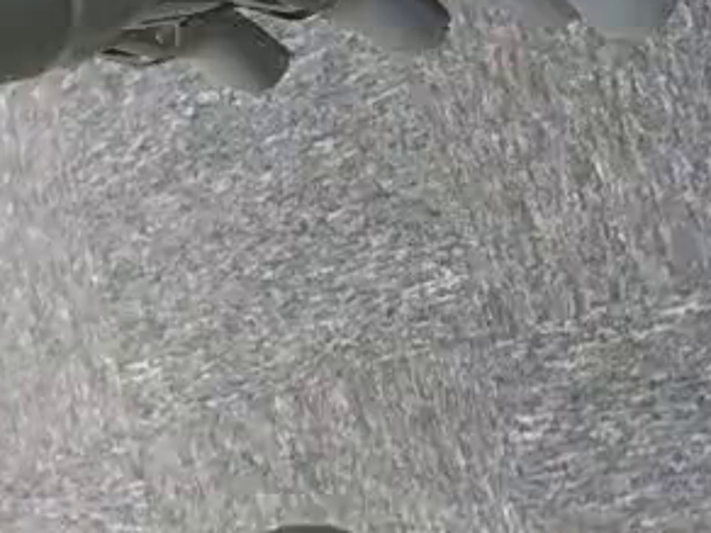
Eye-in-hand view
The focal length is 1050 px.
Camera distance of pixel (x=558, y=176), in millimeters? Roughly 735 millimetres from the viewpoint.
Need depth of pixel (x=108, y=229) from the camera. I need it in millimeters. 1109 millimetres or so.
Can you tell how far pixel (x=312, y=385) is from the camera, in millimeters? Its depth is about 926 millimetres.
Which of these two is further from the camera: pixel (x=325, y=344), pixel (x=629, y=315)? The farther one is pixel (x=325, y=344).
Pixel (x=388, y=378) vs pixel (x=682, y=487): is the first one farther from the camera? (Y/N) Y
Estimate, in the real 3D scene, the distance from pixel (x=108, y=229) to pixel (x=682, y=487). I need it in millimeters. It comes to 662 millimetres.
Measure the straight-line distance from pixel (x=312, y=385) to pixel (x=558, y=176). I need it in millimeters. They're about 313 millimetres apart.
